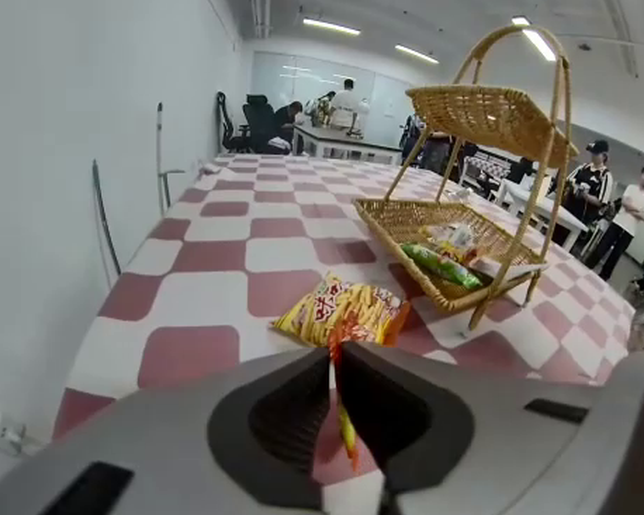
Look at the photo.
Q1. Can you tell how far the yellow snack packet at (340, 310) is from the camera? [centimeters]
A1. Close to 17.0 centimeters.

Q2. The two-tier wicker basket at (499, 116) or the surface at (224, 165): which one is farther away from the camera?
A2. The surface at (224, 165) lies farther out.

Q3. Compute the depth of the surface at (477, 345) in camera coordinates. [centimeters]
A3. It's roughly 18.4 centimeters from the lens.

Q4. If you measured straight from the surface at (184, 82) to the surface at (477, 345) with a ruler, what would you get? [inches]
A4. 92.0 inches or so.

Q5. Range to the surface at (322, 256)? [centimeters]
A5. That's 27.9 centimeters.

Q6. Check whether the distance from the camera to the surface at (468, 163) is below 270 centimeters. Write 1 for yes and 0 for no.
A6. 0

